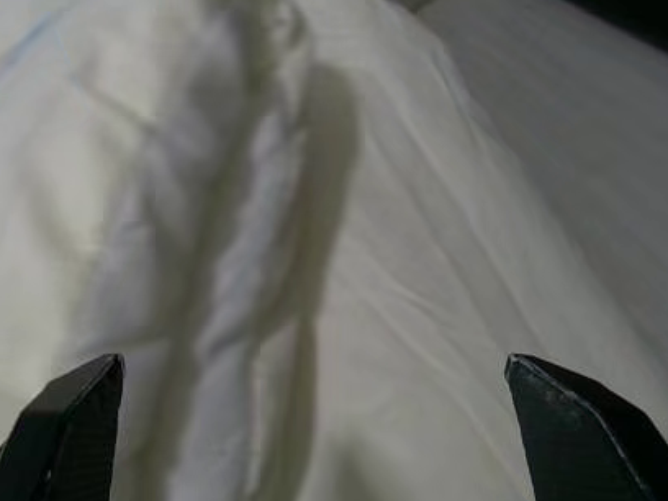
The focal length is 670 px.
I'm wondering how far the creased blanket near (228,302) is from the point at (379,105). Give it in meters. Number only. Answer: 0.130
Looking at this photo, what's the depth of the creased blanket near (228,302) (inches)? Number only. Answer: 7.4
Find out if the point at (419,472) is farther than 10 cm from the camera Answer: Yep
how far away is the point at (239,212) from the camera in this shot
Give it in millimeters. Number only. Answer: 202
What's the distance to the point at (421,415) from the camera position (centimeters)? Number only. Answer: 20.2
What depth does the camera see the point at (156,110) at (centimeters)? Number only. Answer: 18.0
